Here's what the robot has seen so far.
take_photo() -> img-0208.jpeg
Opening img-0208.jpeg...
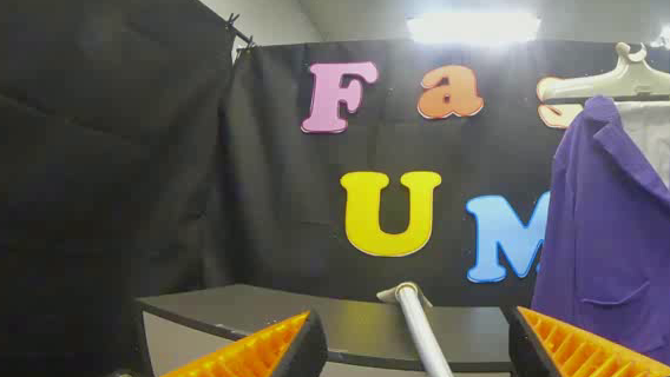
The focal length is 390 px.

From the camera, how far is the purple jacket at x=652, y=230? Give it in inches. roughly 17.9 in
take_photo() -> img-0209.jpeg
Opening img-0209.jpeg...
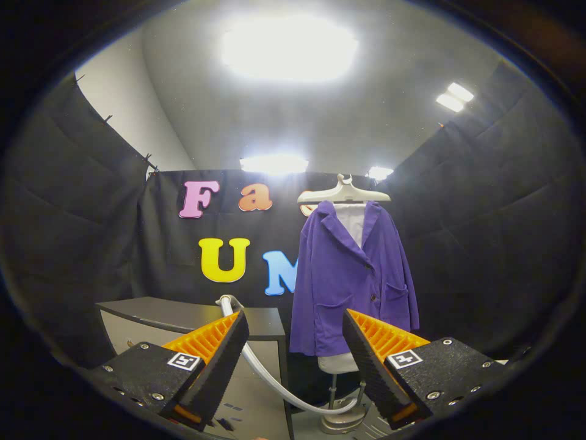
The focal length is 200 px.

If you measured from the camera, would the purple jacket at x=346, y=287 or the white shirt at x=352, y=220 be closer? the purple jacket
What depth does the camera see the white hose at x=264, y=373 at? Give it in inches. roughly 10.4 in
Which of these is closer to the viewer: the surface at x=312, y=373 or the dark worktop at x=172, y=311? the dark worktop at x=172, y=311
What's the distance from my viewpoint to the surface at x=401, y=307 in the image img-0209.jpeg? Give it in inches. roughly 20.9 in
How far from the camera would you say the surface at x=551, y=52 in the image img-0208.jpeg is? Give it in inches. roughly 49.5 in
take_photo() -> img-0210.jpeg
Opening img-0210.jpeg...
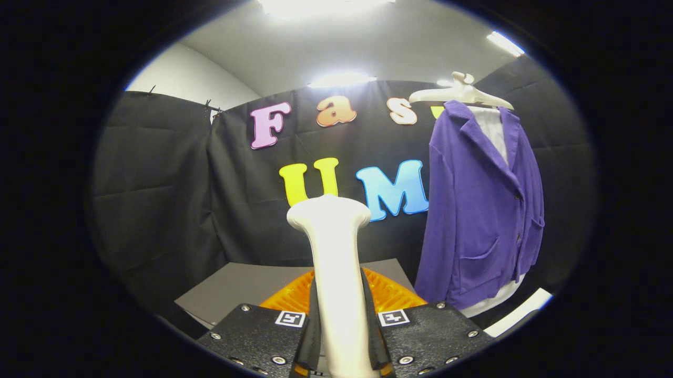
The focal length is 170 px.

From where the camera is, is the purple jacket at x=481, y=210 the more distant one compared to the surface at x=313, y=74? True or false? false
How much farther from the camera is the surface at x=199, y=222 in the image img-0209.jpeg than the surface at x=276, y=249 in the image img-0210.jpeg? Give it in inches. 14.4 in
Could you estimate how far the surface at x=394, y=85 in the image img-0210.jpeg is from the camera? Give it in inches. roughly 36.1 in
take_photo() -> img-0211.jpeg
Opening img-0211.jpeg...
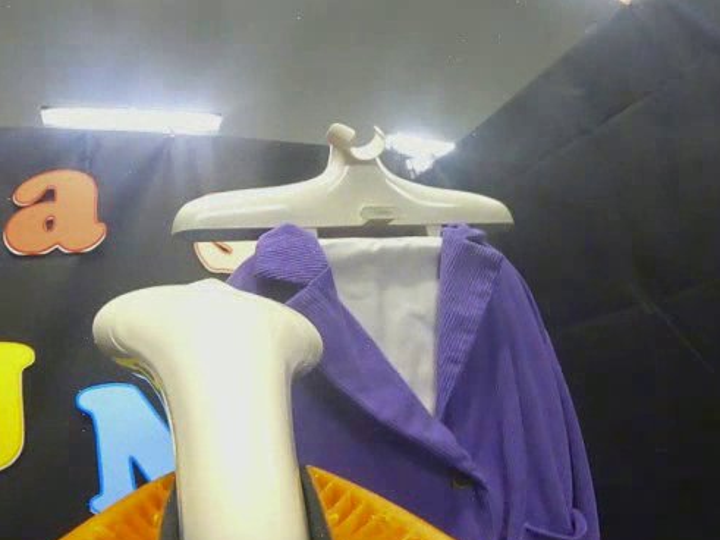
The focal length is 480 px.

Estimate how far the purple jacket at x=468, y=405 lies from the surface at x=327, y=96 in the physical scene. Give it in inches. roughly 115.2 in
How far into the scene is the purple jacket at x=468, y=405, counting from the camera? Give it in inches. roughly 15.7 in
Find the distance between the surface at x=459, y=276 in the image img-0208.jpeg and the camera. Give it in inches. roughly 43.0 in
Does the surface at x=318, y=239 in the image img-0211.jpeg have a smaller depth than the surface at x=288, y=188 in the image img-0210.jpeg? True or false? true
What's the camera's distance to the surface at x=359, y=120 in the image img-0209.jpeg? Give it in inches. roughly 88.6 in
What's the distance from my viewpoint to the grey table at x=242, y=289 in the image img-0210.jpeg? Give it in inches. roughly 12.0 in
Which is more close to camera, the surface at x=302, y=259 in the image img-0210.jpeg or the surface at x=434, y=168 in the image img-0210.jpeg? the surface at x=434, y=168 in the image img-0210.jpeg
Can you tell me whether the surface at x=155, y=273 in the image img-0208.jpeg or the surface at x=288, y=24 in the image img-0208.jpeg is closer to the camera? the surface at x=155, y=273 in the image img-0208.jpeg
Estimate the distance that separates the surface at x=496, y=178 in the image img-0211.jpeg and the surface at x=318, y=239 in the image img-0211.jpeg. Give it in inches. roughly 32.6 in
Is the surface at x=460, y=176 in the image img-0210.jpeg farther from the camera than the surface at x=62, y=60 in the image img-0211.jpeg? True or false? false
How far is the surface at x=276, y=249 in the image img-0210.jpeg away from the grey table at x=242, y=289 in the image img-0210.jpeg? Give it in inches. roughly 21.6 in
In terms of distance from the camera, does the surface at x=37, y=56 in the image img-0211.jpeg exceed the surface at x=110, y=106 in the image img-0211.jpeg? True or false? false
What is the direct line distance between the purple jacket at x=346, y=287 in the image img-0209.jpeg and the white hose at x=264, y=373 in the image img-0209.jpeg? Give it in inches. roughly 15.7 in
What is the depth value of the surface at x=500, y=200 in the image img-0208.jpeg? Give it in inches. roughly 44.4 in
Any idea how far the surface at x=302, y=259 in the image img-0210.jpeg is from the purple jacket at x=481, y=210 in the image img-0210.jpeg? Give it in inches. roughly 33.1 in
